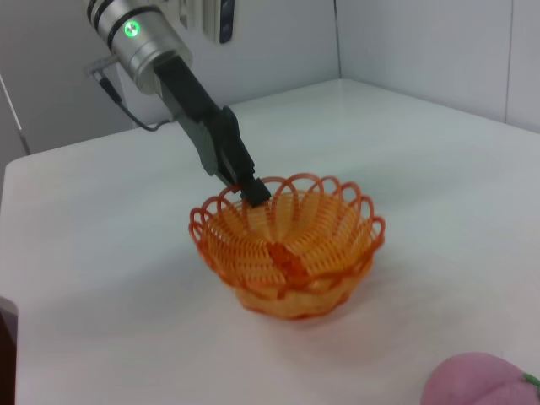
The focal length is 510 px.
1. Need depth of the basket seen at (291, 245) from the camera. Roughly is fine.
41 cm.
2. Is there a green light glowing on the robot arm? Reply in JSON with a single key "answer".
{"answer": "yes"}
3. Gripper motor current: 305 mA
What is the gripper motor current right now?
The gripper motor current is 305 mA.
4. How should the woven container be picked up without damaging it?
Grip it gently by the side or rim so the thin woven strands don't bend or crack.
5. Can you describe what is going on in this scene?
A robot arm with a dark gripper reaches down to the rim of an orange woven basket on a white surface. A pink, rounded object with a bit of green is partly visible in the lower right corner. Pale panels or walls stand behind the surface.
